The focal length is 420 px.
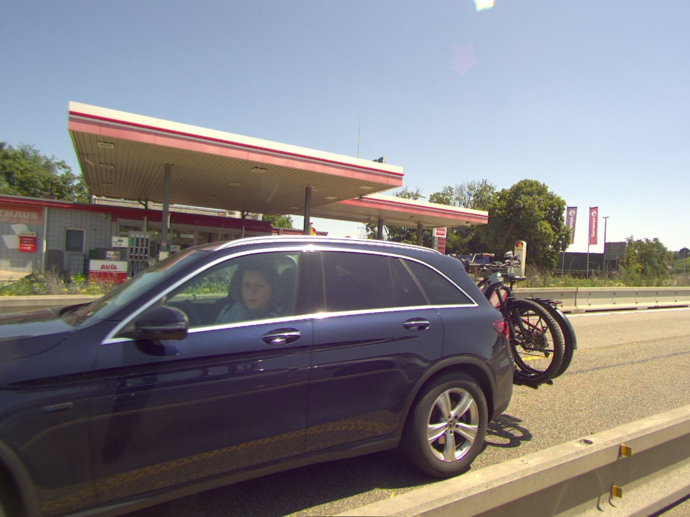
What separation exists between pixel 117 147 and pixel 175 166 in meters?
2.73

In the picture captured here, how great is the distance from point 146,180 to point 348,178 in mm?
10377

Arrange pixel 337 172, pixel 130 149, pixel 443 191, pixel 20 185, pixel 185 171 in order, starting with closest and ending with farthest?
pixel 130 149, pixel 337 172, pixel 185 171, pixel 20 185, pixel 443 191

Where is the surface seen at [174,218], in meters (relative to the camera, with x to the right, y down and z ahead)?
(-10.88, -2.44, 27.25)

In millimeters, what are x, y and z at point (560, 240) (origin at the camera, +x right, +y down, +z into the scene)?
(23531, -1886, 45881)

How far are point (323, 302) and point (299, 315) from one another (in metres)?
1.47

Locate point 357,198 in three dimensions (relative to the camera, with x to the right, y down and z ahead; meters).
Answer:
(0.63, -2.86, 21.13)

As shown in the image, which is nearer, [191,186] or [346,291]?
[346,291]

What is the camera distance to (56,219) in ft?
79.3

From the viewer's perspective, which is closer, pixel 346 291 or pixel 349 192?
pixel 346 291

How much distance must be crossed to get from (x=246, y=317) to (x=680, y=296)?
839 inches

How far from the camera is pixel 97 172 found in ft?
64.1

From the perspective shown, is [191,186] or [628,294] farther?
[191,186]

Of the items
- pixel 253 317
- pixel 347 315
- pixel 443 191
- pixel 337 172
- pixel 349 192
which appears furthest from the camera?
pixel 443 191

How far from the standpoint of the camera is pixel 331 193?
870 inches

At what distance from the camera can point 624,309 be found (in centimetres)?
1428

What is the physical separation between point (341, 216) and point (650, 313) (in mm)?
21799

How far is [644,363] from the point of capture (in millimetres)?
6488

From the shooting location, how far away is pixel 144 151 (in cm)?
1519

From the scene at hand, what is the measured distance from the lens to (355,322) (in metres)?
2.60

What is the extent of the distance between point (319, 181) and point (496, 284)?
15.9 meters

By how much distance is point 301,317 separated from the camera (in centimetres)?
230

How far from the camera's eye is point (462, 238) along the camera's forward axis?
65.4 meters
